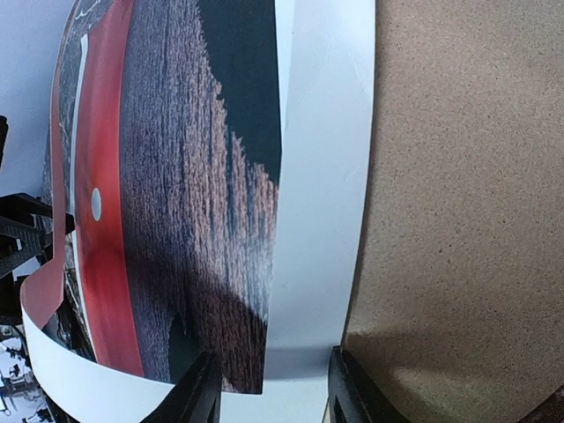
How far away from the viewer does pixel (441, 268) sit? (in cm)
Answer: 7.5 cm
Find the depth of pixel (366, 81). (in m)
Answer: 0.084 m
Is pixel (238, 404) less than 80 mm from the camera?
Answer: no
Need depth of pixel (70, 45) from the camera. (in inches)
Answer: 12.5 in
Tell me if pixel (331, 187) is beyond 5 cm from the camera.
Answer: yes
